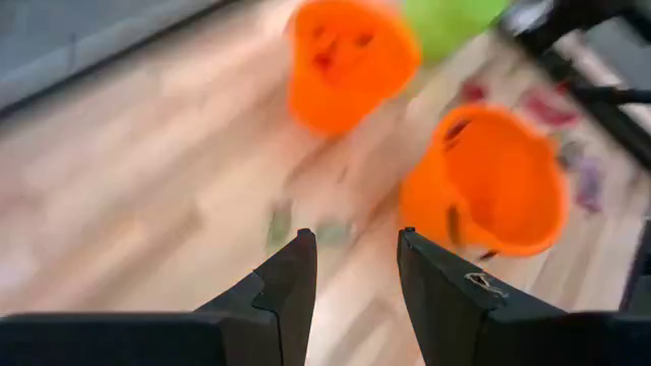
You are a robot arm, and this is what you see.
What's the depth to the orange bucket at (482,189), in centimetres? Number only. 43.0
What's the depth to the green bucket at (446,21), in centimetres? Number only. 47.3
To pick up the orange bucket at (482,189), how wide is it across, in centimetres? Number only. 16.4
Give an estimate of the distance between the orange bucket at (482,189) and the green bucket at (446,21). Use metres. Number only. 0.248
